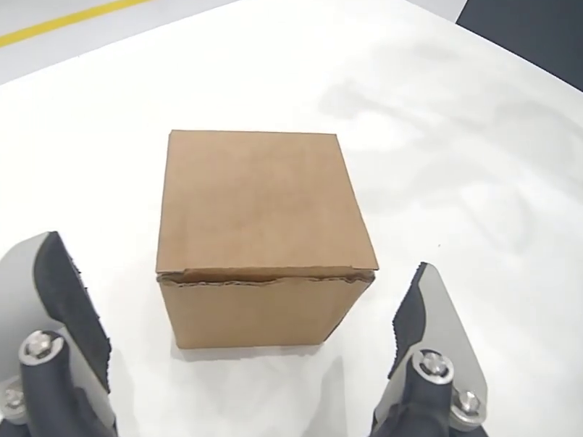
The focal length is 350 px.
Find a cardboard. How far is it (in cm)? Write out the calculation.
Position in the image: (266, 254)
Opposite edges: (158, 239), (369, 239)
Size in the image = 369 - 158 = 211 px
Physical size ~ 8.1 cm
Depth = focal length * physical size / size in the image = 350 * 8.1 / 211 = 13.4 cm
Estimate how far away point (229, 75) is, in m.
0.33
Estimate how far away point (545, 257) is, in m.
0.24
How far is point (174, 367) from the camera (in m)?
0.19
